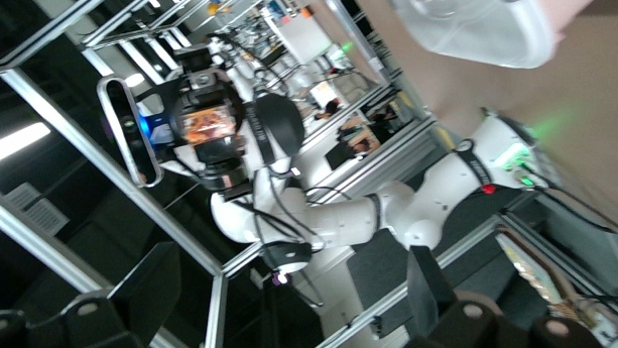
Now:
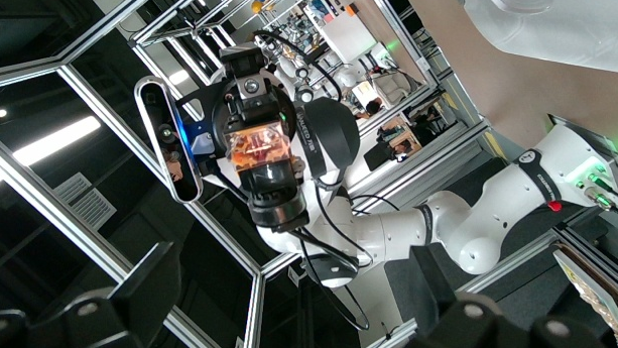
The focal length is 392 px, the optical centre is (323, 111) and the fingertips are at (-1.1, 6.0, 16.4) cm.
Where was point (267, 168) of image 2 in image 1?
[216, 142]
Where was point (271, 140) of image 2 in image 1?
[219, 120]
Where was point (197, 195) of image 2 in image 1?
[155, 179]
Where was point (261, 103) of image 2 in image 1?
[211, 91]
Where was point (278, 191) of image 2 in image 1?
[226, 161]
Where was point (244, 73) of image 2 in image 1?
[196, 68]
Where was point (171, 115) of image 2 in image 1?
[132, 109]
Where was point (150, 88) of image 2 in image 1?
[113, 84]
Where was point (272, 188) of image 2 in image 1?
[221, 158]
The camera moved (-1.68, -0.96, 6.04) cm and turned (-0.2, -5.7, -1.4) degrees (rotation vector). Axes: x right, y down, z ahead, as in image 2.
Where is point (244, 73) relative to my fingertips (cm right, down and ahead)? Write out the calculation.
In image 1: (196, 68)
Lens distortion: small
Without the rotation = (196, 68) rotated by (0.2, 5.7, 1.4) degrees = (239, 65)
Shift in y = 65 − 73 = -8 px, too small to triangulate
Depth ≈ 24.5 cm
Right of the camera = (x − centre x) × depth ÷ focal length = (244 − 323) × 24.5 ÷ 392 = -4.9 cm
Down from the camera = (y − centre y) × depth ÷ focal length = (73 − 111) × 24.5 ÷ 392 = -2.4 cm
Offset = (right, down, depth) − fingertips = (-4.9, -2.4, 24.5) − (-1.1, 6.0, 16.4) = (-3.8, -8.4, 8.1) cm
Between the fingers? no
